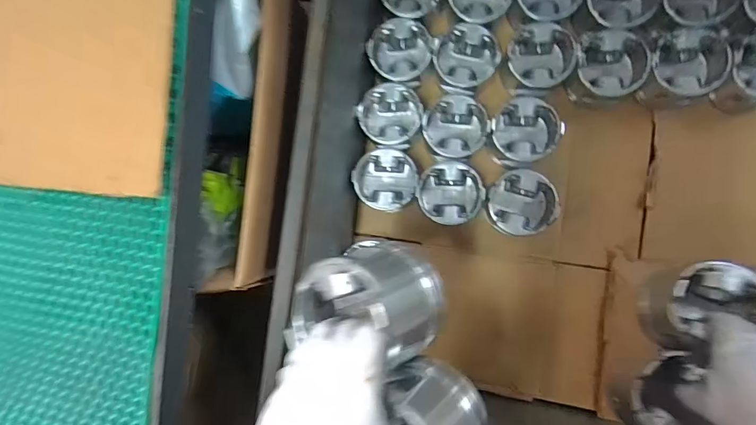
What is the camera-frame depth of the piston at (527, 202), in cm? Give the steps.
Edge pixels: (486, 202), (559, 202)
Physical size parallel to the image plane ≈ 11.8 cm
Size in the image = 559 - 486 = 73 px
Focal length ≈ 400 px
Depth = focal length * physical size / size in the image = 400 * 11.8 / 73 = 64.7 cm
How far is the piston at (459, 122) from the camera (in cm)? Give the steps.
Edge pixels: (421, 125), (488, 125)
Physical size parallel to the image plane ≈ 10.8 cm
Size in the image = 488 - 421 = 67 px
Depth = focal length * physical size / size in the image = 400 * 10.8 / 67 = 64.5 cm
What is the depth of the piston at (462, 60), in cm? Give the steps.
Edge pixels: (433, 56), (501, 55)
Physical size parallel to the image plane ≈ 11.2 cm
Size in the image = sqrt((501 - 433)^2 + (56 - 55)^2) = 68 px
Depth = focal length * physical size / size in the image = 400 * 11.2 / 68 = 65.9 cm
